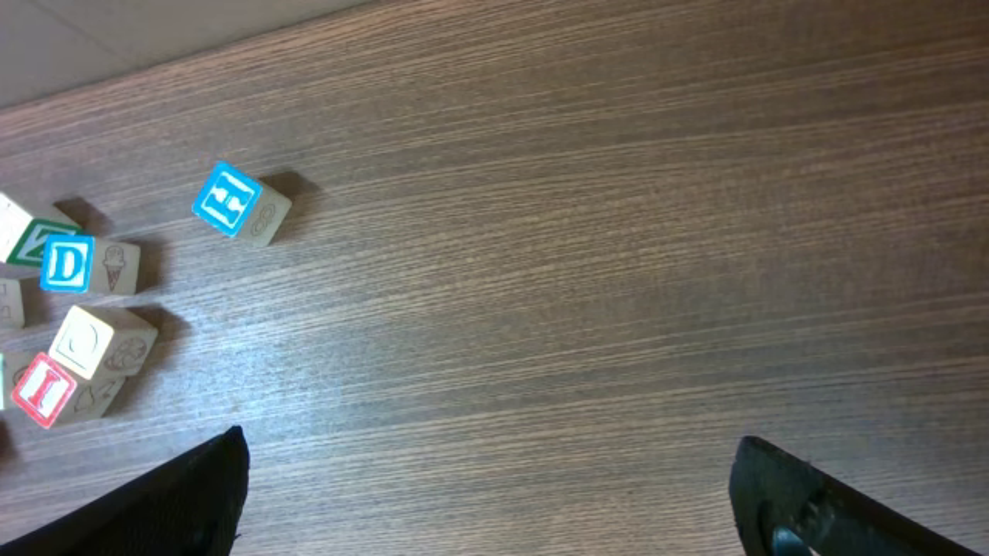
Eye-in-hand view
Question: If someone wants to set a spoon beside the red-letter cube located at (47, 386) on the side opposite the gripper, which side, left or right, in the camera's view should they use?
A. left
B. right
Answer: A.

Question: Would light from a torch held at the red-letter cube located at (47, 386) have to travel right or left across the picture to reach the blue-faced cube located at (241, 207)?
A. right
B. left
Answer: A.

